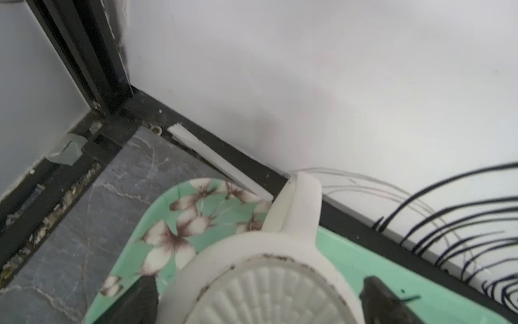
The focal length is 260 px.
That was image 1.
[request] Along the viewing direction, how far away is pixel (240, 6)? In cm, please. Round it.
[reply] Roughly 15 centimeters from the viewpoint.
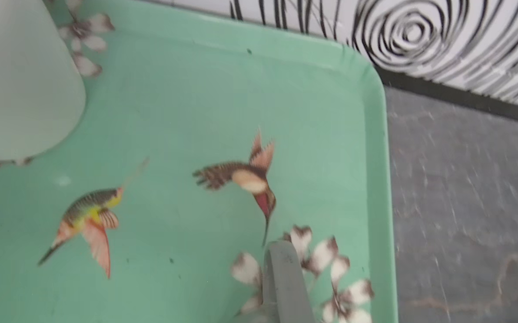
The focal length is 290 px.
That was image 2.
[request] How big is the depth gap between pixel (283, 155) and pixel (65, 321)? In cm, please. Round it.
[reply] I'd say 5 centimeters.
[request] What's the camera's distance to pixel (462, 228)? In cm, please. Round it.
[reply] Depth: 21 centimeters.
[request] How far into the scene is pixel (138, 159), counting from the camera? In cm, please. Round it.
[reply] Somewhere near 22 centimeters.
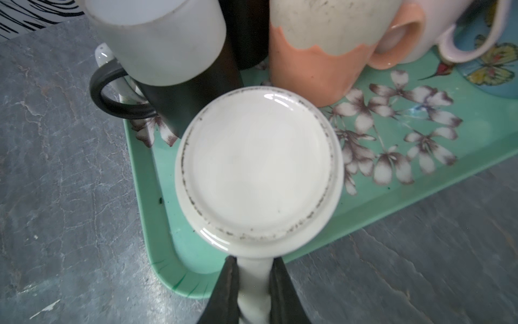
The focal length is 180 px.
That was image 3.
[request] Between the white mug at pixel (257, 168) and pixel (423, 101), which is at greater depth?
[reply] The farther one is pixel (423, 101).
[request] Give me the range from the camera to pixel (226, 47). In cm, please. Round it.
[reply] Maybe 12 centimeters.
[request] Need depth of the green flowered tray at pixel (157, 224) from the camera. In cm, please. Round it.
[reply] The depth is 15 centimeters.
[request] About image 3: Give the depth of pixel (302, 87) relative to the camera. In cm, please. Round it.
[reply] Maybe 16 centimeters.
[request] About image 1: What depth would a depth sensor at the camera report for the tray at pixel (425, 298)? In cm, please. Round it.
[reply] About 21 centimeters.
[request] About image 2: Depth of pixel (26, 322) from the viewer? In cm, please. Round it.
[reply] I'd estimate 17 centimeters.
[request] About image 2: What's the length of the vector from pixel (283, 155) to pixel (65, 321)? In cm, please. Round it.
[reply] They're about 17 centimeters apart.
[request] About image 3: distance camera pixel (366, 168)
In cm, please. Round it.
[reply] Around 16 centimeters.
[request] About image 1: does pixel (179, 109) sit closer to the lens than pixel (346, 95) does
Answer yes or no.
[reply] no
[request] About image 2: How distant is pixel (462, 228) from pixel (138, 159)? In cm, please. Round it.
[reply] Close to 25 centimeters.
